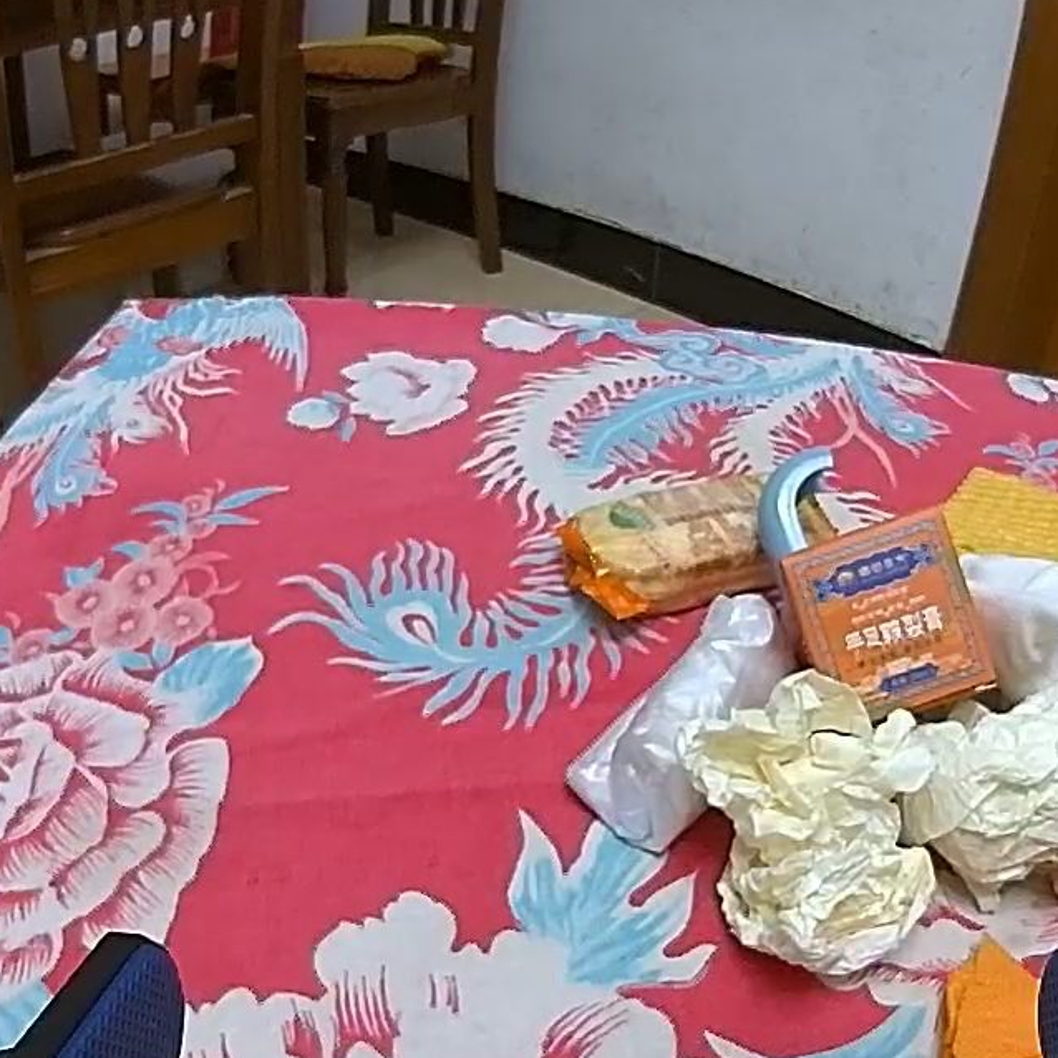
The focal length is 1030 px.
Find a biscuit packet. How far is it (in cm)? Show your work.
Location: (659, 546)
Endpoints: (566, 568), (755, 533)
Size in the image = sqrt((755 - 566)^2 + (568 - 533)^2) = 192 px
Actual size: about 6.3 cm
Distance from the camera = focal length * actual size / size in the image = 1030 * 6.3 / 192 = 33.8 cm
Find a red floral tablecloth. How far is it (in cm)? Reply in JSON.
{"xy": [247, 770], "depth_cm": 26.2}
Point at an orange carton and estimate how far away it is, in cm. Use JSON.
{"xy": [884, 616], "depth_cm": 25.6}
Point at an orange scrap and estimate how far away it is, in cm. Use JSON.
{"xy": [1000, 1047], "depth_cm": 20.3}
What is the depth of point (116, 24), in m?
0.842
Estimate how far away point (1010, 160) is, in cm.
130.5
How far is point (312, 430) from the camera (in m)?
0.395
